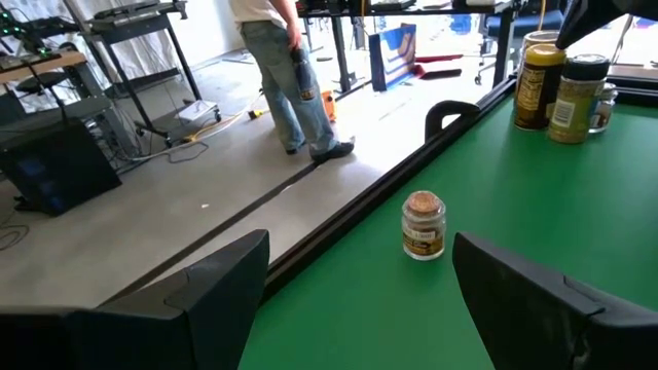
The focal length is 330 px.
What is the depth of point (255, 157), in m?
2.263
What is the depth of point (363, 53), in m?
3.402
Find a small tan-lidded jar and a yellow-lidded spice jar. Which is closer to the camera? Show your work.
Small tan-lidded jar: pixel (424, 209), depth ≈ 29.7 cm
Yellow-lidded spice jar: pixel (545, 57), depth ≈ 42.3 cm
Depths: 29.7 < 42.3
Answer: small tan-lidded jar
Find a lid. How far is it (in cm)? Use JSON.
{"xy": [588, 66], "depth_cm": 38.8}
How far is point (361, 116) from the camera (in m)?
2.524
